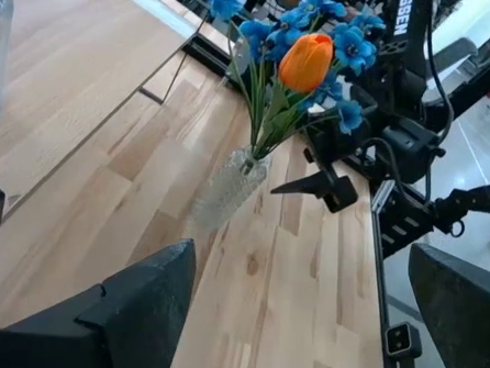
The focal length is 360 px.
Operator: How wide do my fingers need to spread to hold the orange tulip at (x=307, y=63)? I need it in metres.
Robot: 0.033 m.
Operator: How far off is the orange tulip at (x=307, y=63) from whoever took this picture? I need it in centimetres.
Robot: 26.0 cm.
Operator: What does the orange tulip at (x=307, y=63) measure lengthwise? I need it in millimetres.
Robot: 47 mm.
